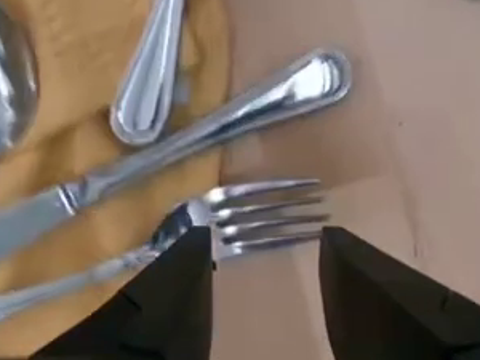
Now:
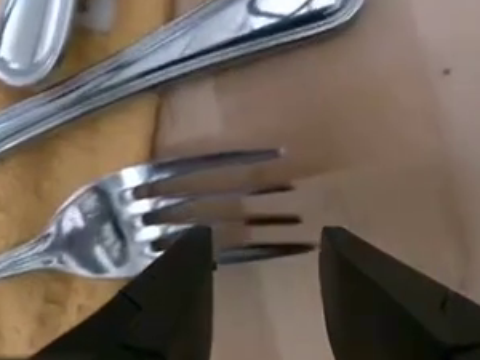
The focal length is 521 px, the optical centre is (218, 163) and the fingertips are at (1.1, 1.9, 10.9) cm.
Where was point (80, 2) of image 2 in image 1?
[173, 89]
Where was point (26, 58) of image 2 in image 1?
[138, 126]
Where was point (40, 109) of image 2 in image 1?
[148, 159]
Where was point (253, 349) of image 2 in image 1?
[290, 302]
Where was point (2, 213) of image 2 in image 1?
[119, 228]
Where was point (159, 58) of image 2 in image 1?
[226, 123]
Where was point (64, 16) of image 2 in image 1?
[164, 99]
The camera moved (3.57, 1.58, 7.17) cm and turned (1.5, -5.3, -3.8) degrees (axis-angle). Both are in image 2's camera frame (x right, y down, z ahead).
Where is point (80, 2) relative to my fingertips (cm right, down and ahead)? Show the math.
In image 1: (173, 89)
Lens distortion: small
With the camera's turn undone = (173, 89) rotated by (-1.5, 5.3, 3.8) degrees = (226, 102)
Disparity in x = 226 - 80 = 146 px
Pixels from centre = 226 - 218 = 8 px
Depth = (focal length · move right - pixels from centre · move ahead) / disparity = (521 · 3.57 - 8 · 7.17) / 146 = (1859.97 - 57.36) / 146 = 1802.61 / 146 = 12.3 cm
Right of the camera = (x - centre x) · depth / focal length = (80 - 218) · 12.3 / 521 = -3.3 cm
Down from the camera = (y - centre y) · depth / focal length = (2 - 163) · 12.3 / 521 = -3.8 cm
From the fingertips = (right, down, depth) - fingertips = (-3.3, -3.8, 12.3) - (1.1, 1.9, 10.9) = (-4.4, -5.7, 1.4) cm
If I closed now, would that point be between the fingertips? no
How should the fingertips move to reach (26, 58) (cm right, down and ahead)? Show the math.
In image 1: (138, 126)
Lens distortion: small
With the camera's turn undone = (138, 126) rotated by (-1.5, 5.3, 3.8) degrees = (189, 136)
Disparity in x = 189 - 26 = 163 px
Pixels from centre = 189 - 218 = -29 px
Depth = (focal length · move right - pixels from centre · move ahead) / disparity = (521 · 3.57 - (-29) · 7.17) / 163 = (1859.97 - (-207.93)) / 163 = 2067.9 / 163 = 12.7 cm
Right of the camera = (x - centre x) · depth / focal length = (26 - 218) · 12.7 / 521 = -4.7 cm
Down from the camera = (y - centre y) · depth / focal length = (58 - 163) · 12.7 / 521 = -2.6 cm
From the fingertips = (right, down, depth) - fingertips = (-4.7, -2.6, 12.7) - (1.1, 1.9, 10.9) = (-5.8, -4.5, 1.8) cm
If I closed now, would that point be between the fingertips? no
